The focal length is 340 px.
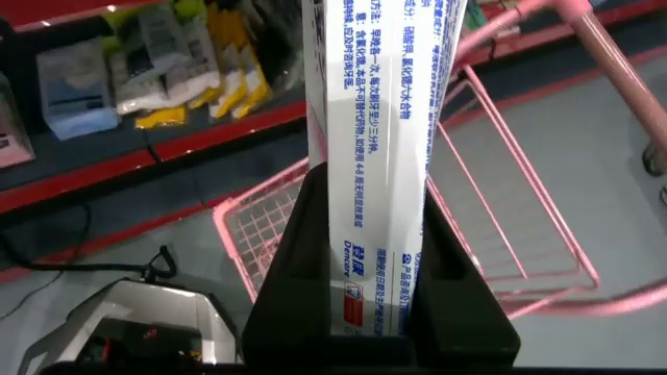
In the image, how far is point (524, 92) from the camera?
1.213 meters

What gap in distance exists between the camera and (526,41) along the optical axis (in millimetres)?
898

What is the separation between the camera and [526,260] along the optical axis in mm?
1274

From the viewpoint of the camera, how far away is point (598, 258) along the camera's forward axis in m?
1.296

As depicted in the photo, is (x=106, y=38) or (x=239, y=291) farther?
(x=239, y=291)

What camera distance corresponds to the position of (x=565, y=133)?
136.0cm

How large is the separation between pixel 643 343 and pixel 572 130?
81.3 cm

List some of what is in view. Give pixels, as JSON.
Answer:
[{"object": "box", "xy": [380, 125]}]

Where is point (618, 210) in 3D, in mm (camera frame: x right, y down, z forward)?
(1133, 93, 1329)

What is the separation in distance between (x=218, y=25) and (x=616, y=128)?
1546 millimetres

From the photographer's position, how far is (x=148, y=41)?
0.702 meters

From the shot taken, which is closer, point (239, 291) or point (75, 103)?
point (75, 103)

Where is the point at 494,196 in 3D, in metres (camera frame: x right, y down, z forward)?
(0.634, 0.035, 1.308)

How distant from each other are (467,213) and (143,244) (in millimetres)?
1144

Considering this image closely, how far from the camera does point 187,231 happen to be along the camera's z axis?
118.0cm

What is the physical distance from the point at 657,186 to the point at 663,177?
0.168ft

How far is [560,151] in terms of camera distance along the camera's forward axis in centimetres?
134.9
